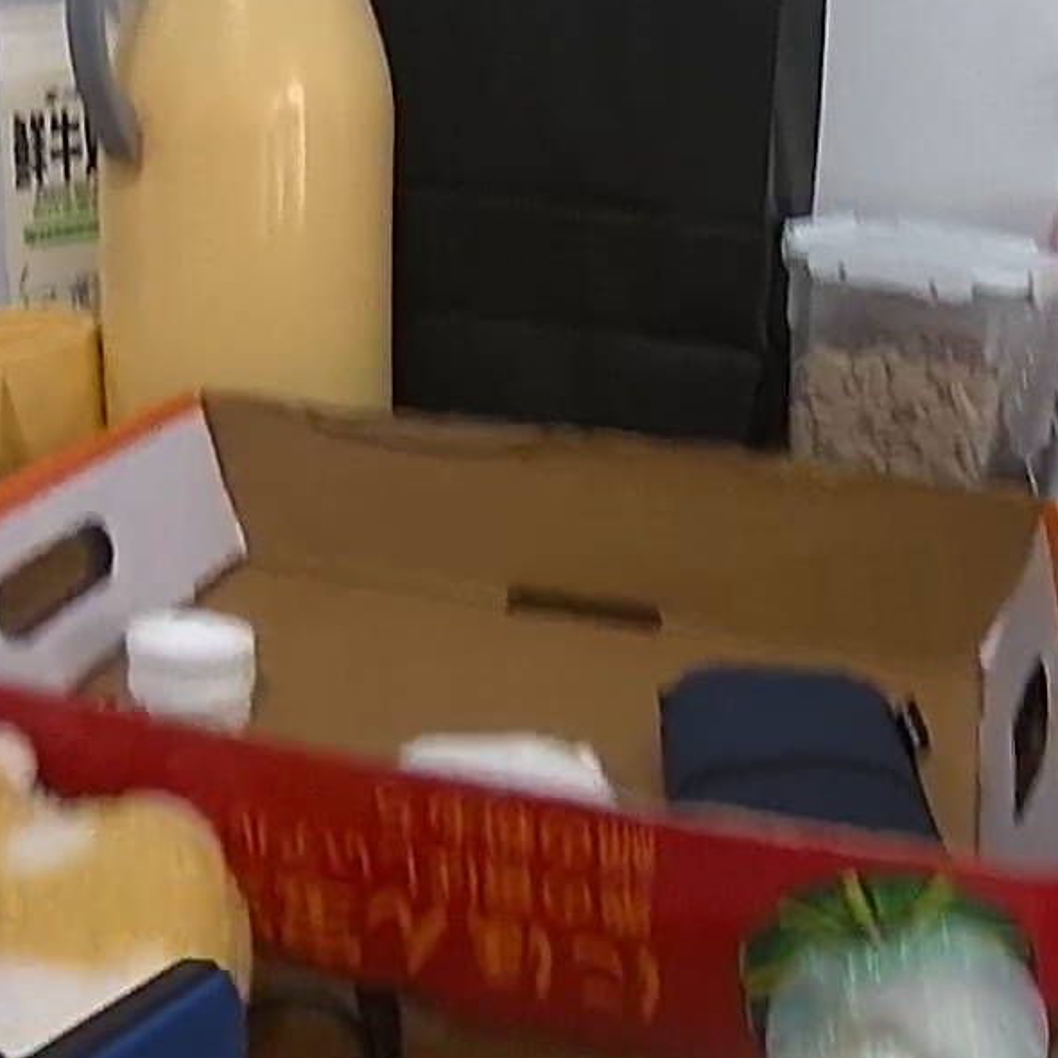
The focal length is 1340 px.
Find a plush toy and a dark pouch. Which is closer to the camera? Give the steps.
Plush toy: pixel (18, 863), depth ≈ 24.2 cm
Dark pouch: pixel (798, 746), depth ≈ 35.7 cm
Depths: 24.2 < 35.7
Answer: plush toy
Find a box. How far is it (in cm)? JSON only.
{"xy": [502, 890], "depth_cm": 27.1}
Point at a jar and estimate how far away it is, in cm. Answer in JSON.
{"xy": [192, 660], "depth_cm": 38.3}
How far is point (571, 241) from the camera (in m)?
0.631
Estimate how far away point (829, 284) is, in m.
0.588
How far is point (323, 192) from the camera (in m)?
0.539
